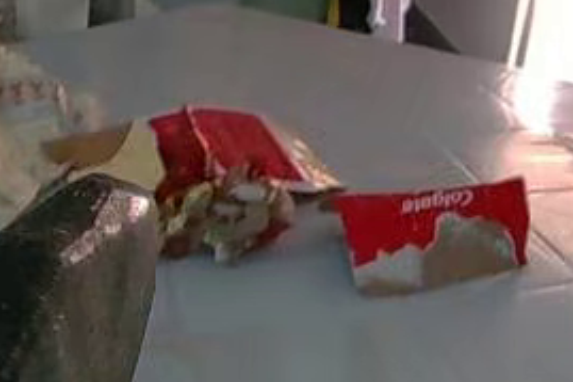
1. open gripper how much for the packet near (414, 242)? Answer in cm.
about 5.0 cm
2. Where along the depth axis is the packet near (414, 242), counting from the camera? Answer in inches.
about 17.2 in
